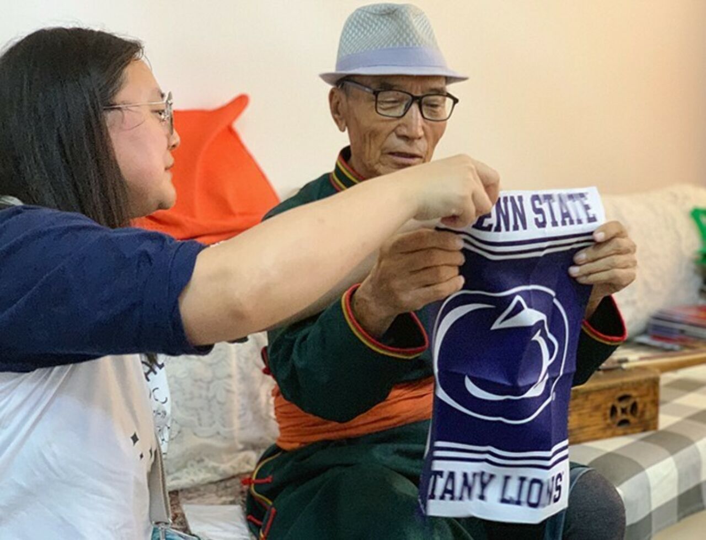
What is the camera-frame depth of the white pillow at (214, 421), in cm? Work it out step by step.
Edge pixels: (220, 344), (220, 480)
Actual size across the line of sight ≈ 28.8 cm
Size in pixels = 480 - 344 = 136 px
Focal length ≈ 790 px
Depth = focal length · actual size / size in pixels = 790 · 28.8 / 136 = 167.3 cm
